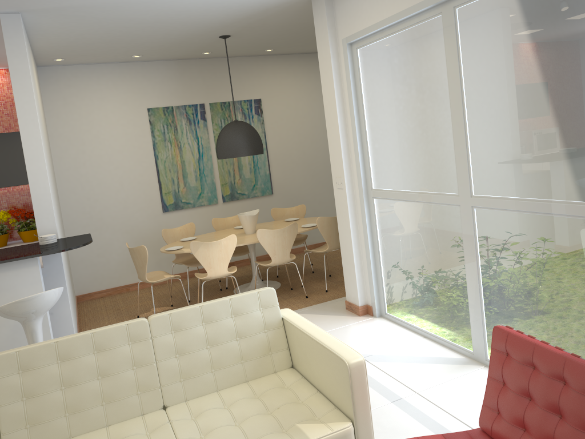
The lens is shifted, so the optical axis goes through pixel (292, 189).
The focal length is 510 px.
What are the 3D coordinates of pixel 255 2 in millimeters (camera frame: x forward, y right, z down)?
(4931, -365, -1823)

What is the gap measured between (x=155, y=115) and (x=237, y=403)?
5247 millimetres

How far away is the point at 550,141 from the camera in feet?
9.76

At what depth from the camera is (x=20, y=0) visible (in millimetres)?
4057

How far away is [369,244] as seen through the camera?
16.1 feet

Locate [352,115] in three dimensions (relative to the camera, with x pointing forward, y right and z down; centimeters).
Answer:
(482, 57, -71)

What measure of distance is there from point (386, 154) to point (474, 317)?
156 cm

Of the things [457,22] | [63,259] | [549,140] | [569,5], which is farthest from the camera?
[63,259]

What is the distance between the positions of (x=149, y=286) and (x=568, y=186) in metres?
5.86

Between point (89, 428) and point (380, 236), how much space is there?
2992mm

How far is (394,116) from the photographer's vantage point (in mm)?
4322

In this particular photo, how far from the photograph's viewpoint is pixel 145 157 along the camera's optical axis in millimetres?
7200

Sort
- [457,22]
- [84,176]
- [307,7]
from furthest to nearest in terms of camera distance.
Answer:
[84,176], [307,7], [457,22]

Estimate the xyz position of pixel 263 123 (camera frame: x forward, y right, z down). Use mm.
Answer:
(7876, -458, -1034)

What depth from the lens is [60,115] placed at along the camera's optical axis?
6739mm

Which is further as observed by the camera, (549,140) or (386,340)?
(386,340)

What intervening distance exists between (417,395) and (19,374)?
245 cm

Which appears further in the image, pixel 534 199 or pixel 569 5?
pixel 534 199

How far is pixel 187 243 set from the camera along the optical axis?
20.7ft

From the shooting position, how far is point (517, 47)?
3084 millimetres

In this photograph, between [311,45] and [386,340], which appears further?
[311,45]

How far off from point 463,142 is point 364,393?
77.1 inches

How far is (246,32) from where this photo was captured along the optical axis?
6.19 metres
